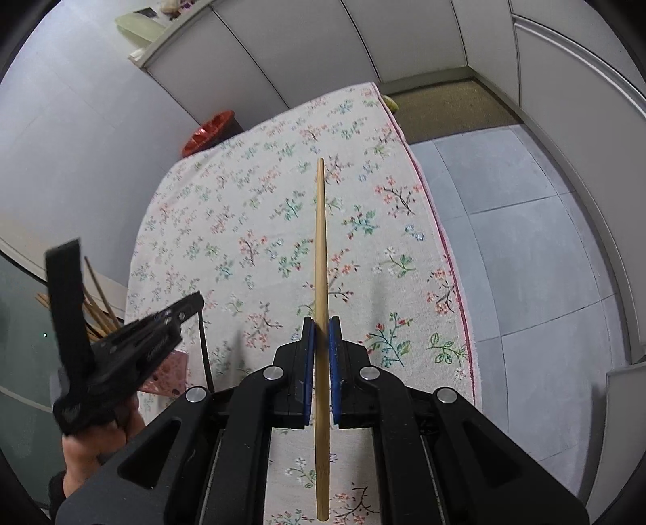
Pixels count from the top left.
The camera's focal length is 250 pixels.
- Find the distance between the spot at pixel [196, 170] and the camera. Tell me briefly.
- I'd say 53.3 centimeters.
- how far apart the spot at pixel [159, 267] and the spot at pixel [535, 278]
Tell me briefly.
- Best guess: 79.9 centimeters.
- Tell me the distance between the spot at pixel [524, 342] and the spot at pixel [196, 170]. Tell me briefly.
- Roughly 83.7 centimeters in a straight line.
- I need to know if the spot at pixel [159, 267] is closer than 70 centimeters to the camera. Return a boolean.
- True
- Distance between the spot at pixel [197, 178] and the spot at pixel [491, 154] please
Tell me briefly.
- The distance is about 80.0 centimeters.
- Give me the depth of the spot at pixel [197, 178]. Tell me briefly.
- It's roughly 51.7 centimeters from the lens.
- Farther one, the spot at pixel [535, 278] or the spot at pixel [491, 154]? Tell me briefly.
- The spot at pixel [491, 154] is further.
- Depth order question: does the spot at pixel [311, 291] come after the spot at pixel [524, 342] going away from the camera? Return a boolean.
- False
